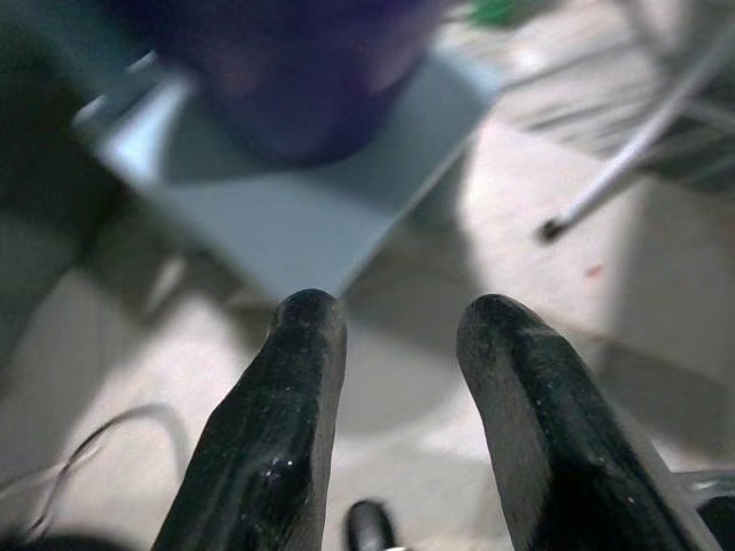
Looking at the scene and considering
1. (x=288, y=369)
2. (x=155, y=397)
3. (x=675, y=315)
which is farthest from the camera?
(x=675, y=315)

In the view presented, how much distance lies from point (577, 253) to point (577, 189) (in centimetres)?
10.9

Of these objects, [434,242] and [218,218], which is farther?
[434,242]

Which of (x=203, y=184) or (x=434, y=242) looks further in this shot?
(x=434, y=242)

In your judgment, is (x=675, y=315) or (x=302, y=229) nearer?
(x=302, y=229)

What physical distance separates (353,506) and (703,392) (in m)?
0.589

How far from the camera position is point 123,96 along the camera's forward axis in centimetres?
41.4

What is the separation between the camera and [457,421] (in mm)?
644

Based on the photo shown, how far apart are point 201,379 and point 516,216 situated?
53.7cm

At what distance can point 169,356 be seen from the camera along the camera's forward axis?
0.681m

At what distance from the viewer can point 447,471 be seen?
62.3cm

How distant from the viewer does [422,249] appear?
744mm

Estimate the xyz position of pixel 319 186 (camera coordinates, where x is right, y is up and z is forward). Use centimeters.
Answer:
(-4.7, 8.1, 41.6)

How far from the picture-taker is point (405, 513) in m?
0.606

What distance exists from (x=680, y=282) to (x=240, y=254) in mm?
732

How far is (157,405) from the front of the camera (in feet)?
2.121

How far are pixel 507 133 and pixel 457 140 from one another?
386 mm

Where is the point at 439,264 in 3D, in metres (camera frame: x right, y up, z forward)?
(0.104, 0.020, 0.735)

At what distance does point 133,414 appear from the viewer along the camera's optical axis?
0.642 meters

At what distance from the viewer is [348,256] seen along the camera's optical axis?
1.332ft

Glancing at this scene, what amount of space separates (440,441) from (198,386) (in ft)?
1.135

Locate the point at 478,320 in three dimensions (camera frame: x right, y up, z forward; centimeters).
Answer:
(2.1, -0.9, 9.2)

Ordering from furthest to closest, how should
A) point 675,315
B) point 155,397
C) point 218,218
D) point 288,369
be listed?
1. point 675,315
2. point 155,397
3. point 218,218
4. point 288,369
